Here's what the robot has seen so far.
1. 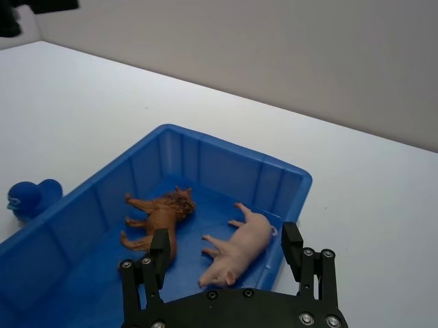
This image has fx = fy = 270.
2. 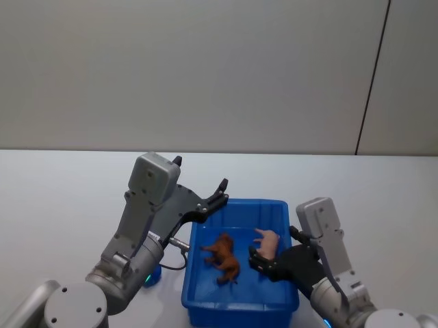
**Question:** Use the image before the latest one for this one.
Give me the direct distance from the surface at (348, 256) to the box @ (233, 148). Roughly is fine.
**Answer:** 7 inches.

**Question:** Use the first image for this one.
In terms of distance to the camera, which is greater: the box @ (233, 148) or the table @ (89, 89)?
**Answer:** The table.

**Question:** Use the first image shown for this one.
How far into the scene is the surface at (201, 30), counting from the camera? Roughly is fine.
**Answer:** 20 inches.

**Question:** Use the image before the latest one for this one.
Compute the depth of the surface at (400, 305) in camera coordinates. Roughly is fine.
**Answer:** 10 inches.

